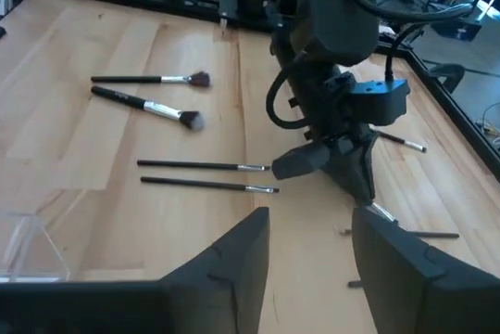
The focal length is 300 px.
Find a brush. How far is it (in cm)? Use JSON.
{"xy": [190, 119], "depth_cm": 36.1}
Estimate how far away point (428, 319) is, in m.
0.062
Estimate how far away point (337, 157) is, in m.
0.326
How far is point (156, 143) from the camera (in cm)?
33.7
